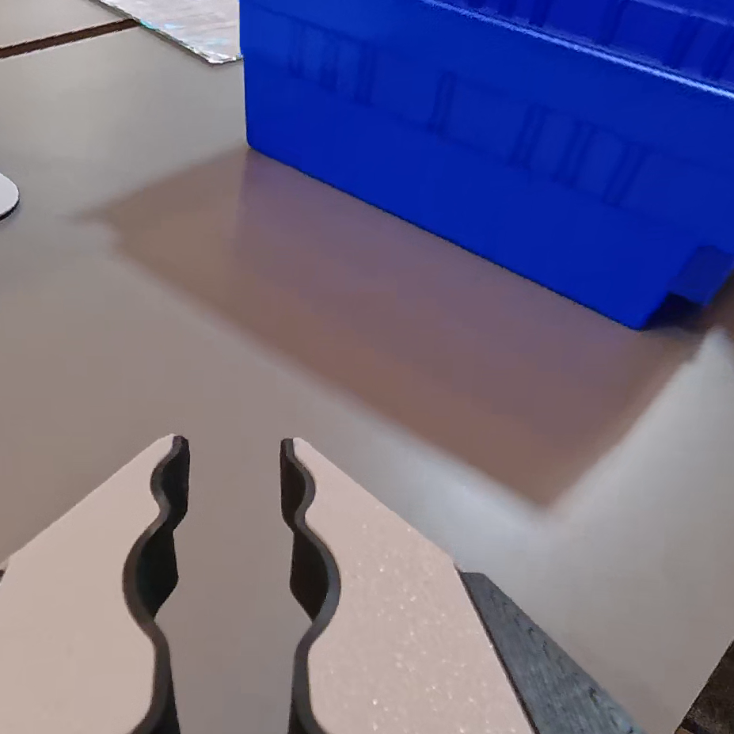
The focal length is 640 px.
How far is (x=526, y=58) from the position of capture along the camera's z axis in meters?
0.33

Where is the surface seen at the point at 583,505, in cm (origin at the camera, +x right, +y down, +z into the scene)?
(8.1, 5.9, 26.1)

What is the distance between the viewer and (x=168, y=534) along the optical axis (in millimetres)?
96

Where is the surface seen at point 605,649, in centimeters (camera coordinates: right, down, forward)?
(7.7, 9.6, 21.2)

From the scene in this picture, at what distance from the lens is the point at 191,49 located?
0.56m

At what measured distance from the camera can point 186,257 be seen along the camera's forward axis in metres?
0.34

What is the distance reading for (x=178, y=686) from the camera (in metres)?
0.17

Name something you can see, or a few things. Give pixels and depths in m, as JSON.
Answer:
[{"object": "empty blue plastic bin", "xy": [512, 139], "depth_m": 0.351}]

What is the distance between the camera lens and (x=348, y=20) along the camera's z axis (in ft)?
1.21

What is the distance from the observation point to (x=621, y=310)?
360 mm

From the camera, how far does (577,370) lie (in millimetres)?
327
